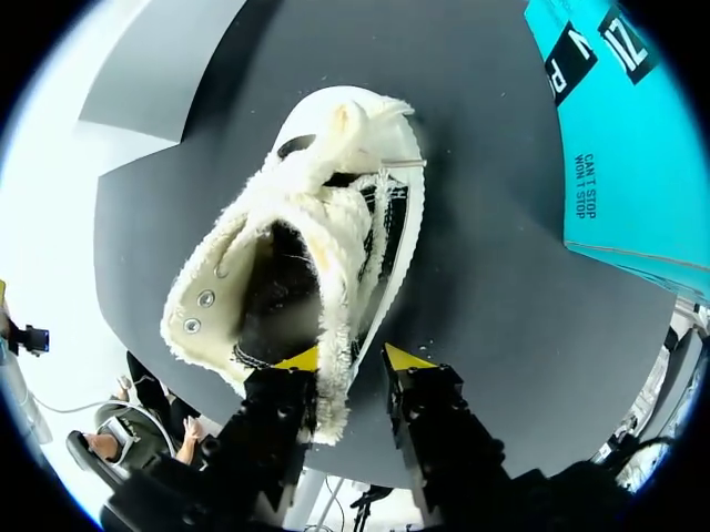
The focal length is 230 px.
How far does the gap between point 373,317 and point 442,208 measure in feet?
0.276

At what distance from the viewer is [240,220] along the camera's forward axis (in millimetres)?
86

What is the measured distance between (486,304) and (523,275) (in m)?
0.036

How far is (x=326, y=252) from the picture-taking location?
7.6 centimetres

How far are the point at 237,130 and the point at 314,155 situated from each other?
147 millimetres

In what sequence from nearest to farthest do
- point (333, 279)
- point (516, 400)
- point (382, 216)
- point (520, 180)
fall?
point (333, 279), point (382, 216), point (520, 180), point (516, 400)

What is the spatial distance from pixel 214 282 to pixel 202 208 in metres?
0.132

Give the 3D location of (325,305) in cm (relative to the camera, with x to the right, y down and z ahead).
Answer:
(-1.0, 1.4, 7.7)

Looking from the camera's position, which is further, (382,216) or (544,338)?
(544,338)

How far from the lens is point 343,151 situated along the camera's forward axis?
3.30 inches

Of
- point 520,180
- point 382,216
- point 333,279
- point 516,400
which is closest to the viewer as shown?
point 333,279

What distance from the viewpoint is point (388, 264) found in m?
0.118

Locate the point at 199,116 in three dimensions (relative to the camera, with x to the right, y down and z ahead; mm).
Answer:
(-170, -160, 172)

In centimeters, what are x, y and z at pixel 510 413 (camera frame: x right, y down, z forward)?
(15.1, 14.6, 15.4)

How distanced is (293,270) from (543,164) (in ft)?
0.628

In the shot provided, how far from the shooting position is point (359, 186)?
9.5cm

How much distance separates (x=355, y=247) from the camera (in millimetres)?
86

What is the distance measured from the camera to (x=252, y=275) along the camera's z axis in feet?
0.374

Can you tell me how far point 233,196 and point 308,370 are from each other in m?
0.160

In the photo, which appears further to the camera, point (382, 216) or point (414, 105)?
point (414, 105)

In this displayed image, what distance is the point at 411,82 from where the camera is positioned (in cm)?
13.5

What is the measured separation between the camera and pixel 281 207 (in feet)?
0.259

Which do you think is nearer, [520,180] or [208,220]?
[520,180]
